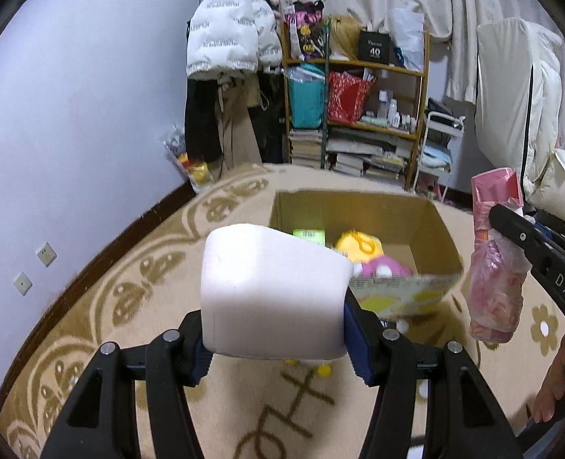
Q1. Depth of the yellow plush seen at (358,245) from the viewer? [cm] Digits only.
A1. 32.9

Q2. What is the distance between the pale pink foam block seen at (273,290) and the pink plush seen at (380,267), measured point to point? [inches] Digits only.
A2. 7.8

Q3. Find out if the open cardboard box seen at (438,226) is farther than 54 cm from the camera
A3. No

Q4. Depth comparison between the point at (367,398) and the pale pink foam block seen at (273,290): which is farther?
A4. point at (367,398)

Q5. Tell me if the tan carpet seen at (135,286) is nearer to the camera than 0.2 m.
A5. No

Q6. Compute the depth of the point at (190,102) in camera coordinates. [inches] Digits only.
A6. 36.8

